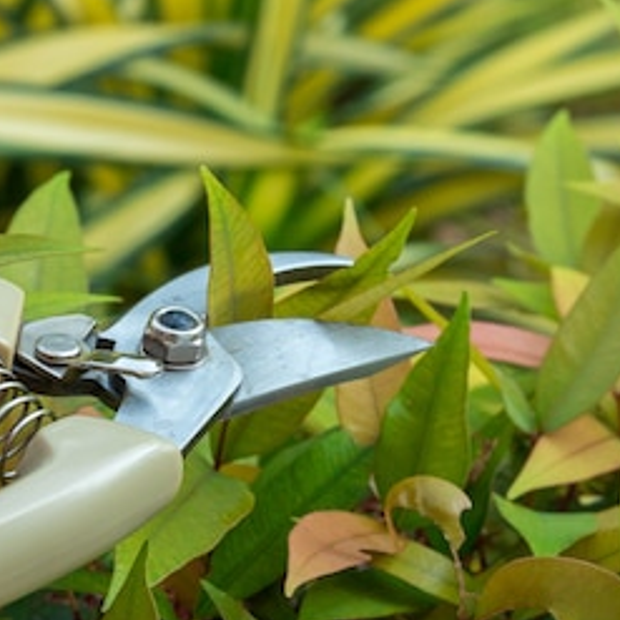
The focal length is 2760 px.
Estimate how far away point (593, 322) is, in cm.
80.0
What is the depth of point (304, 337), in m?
0.704
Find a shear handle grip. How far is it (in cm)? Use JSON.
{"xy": [31, 523], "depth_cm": 58.1}
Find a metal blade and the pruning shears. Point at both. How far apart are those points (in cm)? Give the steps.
Metal blade: pixel (257, 372), depth ≈ 69.3 cm
Pruning shears: pixel (66, 453), depth ≈ 60.1 cm
Difference across the image ≈ 4.0 cm
Depth difference = 69.3 − 60.1 = 9.2 cm
Total distance = √(difference across the image² + depth difference²) = √(4.0² + 9.2²) = 10.0 cm
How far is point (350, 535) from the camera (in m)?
0.722
